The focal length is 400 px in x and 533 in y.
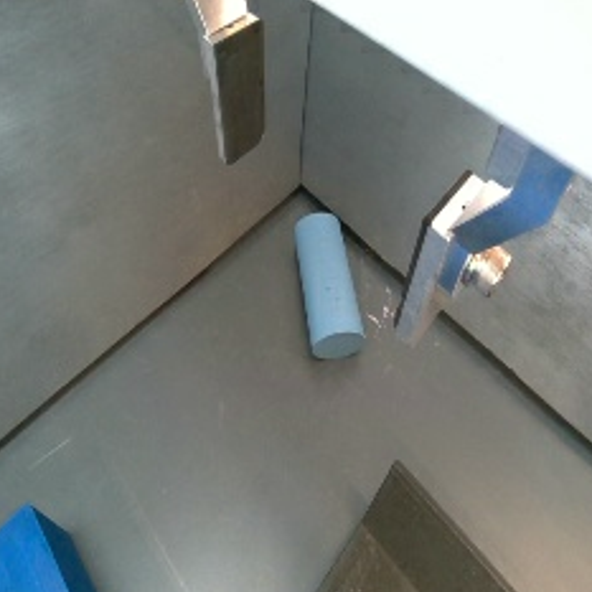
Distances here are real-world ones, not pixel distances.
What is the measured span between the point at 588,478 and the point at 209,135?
359 mm

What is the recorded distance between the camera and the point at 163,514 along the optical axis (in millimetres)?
266

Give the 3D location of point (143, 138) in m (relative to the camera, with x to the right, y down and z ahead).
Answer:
(-0.125, -0.097, 0.326)

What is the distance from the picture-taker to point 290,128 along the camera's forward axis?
0.400 meters

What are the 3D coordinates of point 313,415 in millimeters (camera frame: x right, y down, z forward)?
(13, 68, 302)

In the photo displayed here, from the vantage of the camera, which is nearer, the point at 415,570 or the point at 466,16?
the point at 466,16

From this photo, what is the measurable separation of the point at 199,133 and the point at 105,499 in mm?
232

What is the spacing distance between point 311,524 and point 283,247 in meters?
0.190

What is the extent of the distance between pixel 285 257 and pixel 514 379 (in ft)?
0.683

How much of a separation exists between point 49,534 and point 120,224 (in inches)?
6.86

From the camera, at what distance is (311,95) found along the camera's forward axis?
40.6 cm

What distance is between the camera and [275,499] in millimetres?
272

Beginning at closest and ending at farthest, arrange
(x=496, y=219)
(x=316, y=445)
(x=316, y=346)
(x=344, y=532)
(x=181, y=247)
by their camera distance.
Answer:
(x=496, y=219) < (x=344, y=532) < (x=316, y=445) < (x=316, y=346) < (x=181, y=247)

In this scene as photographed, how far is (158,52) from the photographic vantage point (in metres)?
0.330

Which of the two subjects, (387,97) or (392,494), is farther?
(387,97)

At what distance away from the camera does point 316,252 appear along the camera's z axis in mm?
341

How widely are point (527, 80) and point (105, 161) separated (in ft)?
1.028

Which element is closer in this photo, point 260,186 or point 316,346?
point 316,346

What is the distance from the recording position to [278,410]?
30.4cm

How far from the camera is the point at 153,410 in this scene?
30.1 centimetres

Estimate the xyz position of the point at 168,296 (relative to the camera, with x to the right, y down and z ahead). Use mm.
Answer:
(-109, 0, 341)

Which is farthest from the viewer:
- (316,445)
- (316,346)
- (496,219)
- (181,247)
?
(181,247)

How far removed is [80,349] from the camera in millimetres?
305
